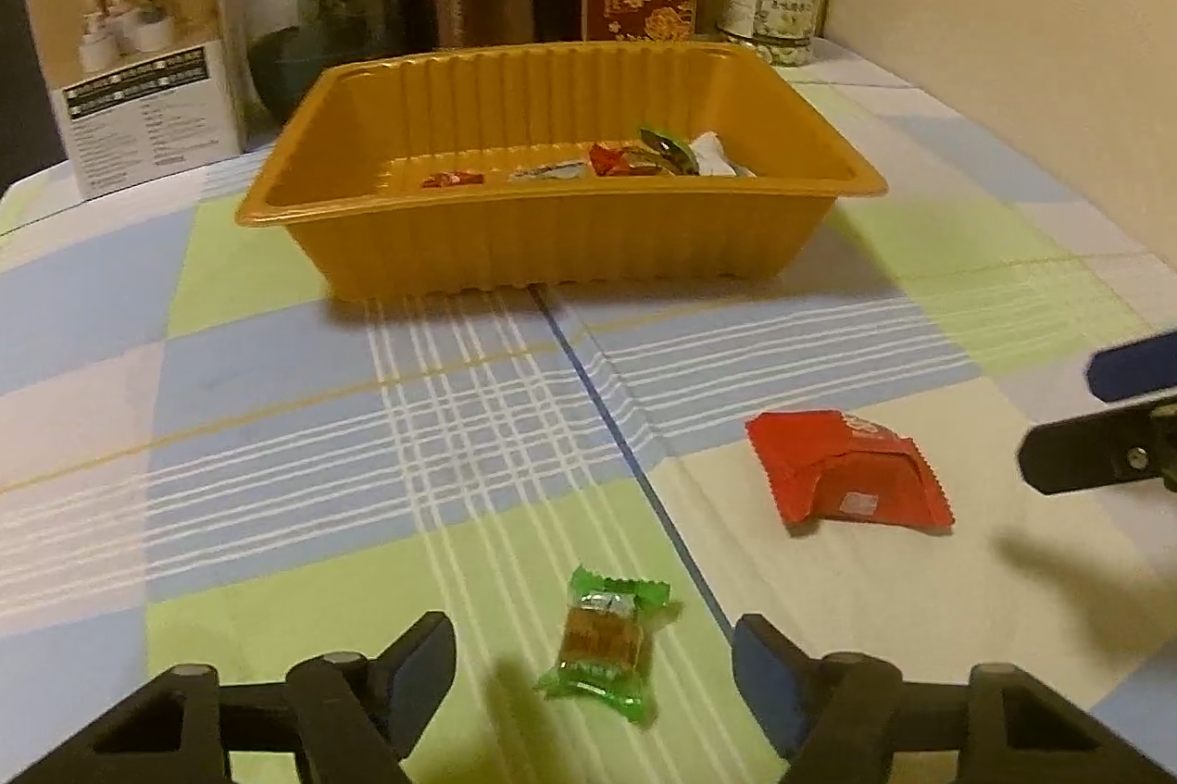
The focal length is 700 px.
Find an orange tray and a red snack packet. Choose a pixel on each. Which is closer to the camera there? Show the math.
Orange tray: pixel (380, 125), depth ≈ 38.7 cm
Red snack packet: pixel (827, 463), depth ≈ 21.7 cm
Comparison: 21.7 < 38.7
Closer to the camera: red snack packet
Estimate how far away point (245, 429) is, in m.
0.248
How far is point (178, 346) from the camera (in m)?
0.279
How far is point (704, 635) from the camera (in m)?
0.202
